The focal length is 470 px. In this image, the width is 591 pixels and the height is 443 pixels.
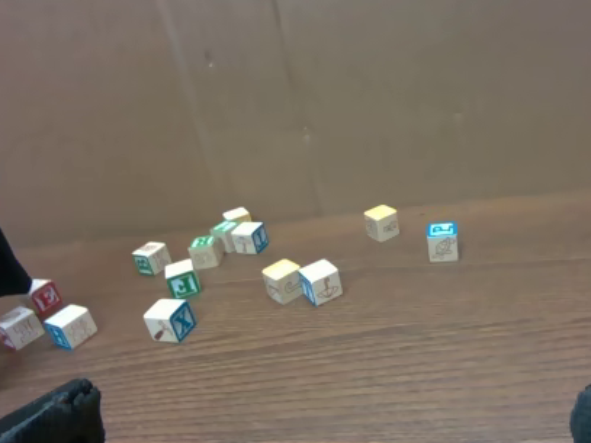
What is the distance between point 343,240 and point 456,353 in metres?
0.244

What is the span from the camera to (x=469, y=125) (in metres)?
0.558

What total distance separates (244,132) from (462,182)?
293mm

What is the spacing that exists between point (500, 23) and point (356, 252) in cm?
30.0

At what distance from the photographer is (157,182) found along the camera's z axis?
0.714m

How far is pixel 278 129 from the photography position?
2.050 feet

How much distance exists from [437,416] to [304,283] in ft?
0.638

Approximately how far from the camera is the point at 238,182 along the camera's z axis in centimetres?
67.6

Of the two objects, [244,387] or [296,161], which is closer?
[244,387]

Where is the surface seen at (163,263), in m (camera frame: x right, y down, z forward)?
(-0.160, 0.052, 0.599)

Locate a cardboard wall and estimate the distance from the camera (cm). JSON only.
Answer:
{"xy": [471, 74], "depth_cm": 53.2}

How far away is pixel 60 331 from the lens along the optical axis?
484 mm

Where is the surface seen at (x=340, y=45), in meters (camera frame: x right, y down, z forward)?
(0.055, -0.207, 0.558)

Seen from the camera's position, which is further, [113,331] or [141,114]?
[141,114]

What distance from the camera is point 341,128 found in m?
0.602

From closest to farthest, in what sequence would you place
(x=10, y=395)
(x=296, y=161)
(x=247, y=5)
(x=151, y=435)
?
1. (x=151, y=435)
2. (x=10, y=395)
3. (x=247, y=5)
4. (x=296, y=161)

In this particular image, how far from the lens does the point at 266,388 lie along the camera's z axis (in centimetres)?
36.9

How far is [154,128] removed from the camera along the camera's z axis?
675 mm
